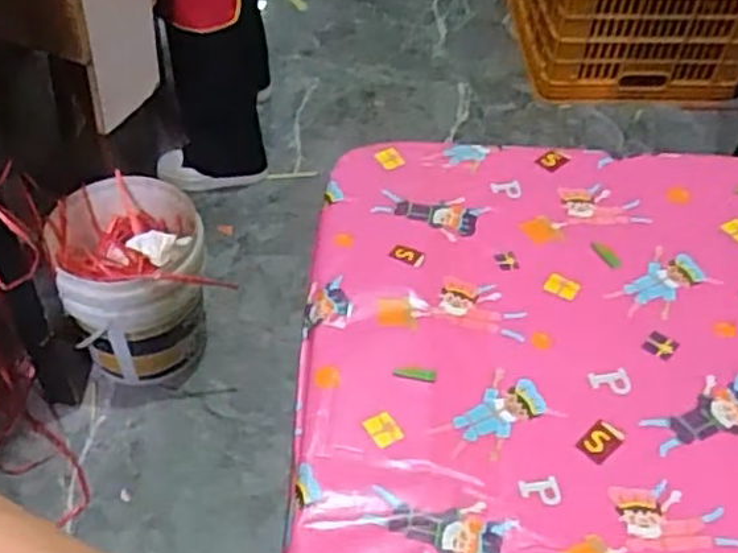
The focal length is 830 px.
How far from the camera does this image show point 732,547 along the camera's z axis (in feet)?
1.51

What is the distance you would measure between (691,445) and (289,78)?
1.53 m

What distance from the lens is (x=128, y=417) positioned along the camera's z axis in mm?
1363

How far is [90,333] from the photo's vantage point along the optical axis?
1.27 m

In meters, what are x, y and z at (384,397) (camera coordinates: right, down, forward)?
(0.008, 0.075, 0.512)

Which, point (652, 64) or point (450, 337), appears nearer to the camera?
point (450, 337)

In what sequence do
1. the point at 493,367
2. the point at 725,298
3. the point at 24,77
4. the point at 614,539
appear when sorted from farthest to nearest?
the point at 24,77 > the point at 725,298 > the point at 493,367 > the point at 614,539

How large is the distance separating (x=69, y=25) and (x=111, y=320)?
1.453ft

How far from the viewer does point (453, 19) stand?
2.16m

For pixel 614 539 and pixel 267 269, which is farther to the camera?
pixel 267 269

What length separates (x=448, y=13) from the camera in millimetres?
2151

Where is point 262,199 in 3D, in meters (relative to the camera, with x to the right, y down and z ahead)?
(-0.224, -0.157, 1.700)

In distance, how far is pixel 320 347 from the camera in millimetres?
540

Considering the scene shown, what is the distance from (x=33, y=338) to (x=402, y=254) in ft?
3.07

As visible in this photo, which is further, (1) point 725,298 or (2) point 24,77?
(2) point 24,77

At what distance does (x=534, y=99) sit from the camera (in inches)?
75.63

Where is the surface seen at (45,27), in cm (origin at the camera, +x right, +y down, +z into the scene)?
(-48.3, -37.2, 119.8)

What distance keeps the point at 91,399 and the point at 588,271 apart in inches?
40.35

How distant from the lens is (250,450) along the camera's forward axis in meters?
1.32

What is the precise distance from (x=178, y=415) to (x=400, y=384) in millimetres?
924

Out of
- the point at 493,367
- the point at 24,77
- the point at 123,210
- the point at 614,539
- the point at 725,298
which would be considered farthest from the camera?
the point at 24,77

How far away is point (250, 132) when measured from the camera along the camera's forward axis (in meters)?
1.85

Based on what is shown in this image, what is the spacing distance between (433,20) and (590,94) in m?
0.52
